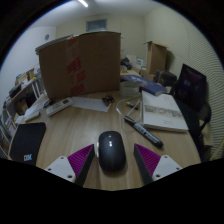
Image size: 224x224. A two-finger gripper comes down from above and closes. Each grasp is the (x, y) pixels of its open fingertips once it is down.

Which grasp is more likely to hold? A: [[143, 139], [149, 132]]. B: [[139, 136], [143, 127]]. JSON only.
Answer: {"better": "A", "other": "blocked"}

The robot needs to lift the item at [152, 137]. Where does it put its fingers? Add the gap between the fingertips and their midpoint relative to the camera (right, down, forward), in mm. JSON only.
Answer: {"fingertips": [[134, 116], [134, 137]], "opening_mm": 84, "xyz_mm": [66, 42, 252]}

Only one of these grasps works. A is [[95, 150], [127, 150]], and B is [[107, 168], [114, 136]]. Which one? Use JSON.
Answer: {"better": "A", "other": "too_narrow"}

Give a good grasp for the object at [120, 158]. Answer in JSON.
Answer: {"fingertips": [[94, 153], [128, 150]]}

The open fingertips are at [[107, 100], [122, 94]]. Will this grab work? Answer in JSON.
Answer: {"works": false, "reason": "finger_hits_object"}

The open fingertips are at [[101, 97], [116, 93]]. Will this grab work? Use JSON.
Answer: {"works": false, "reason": "misses"}

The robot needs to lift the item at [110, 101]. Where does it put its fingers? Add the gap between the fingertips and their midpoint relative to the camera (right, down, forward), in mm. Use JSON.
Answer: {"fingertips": [[99, 104], [116, 98]], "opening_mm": 82, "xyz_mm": [-15, -45, 363]}

